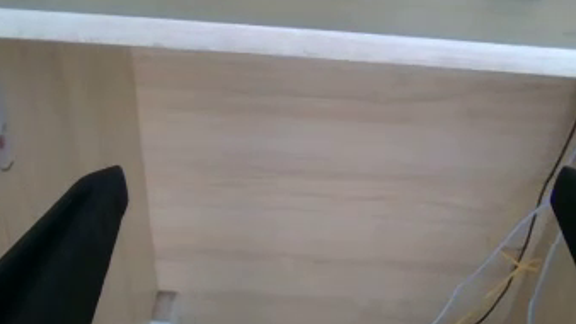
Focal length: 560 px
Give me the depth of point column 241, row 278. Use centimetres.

About 105.8 centimetres from the camera.

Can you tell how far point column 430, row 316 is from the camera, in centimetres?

Point column 430, row 316 sits about 110.8 centimetres away.

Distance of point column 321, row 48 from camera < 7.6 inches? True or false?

false

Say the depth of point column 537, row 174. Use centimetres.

About 90.4 centimetres from the camera.

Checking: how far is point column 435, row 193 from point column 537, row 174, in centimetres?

Roughly 16.9 centimetres in a straight line.

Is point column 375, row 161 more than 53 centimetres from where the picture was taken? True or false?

true

